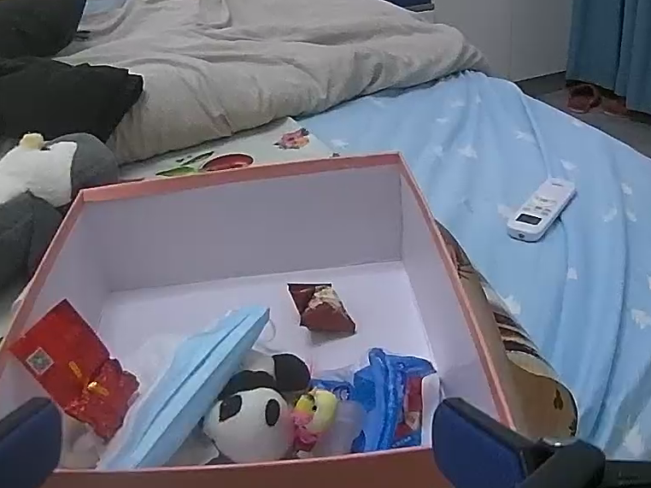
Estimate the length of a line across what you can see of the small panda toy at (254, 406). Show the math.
Real span ≈ 5.1 cm
Endpoints: (220, 397), (292, 416)
Apparent span = √((292 - 220)² + (416 - 397)²) = 74 px
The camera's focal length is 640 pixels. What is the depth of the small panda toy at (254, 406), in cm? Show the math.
Depth = focal length · real span / apparent span = 640 · 5.1 / 74 = 44.1 cm
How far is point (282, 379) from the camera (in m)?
0.463
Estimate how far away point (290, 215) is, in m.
0.599
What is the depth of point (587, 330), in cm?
48.4
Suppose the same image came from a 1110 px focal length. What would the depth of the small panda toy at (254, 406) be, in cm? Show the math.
Depth = focal length · real span / apparent span = 1110 · 5.1 / 74 = 76.5 cm
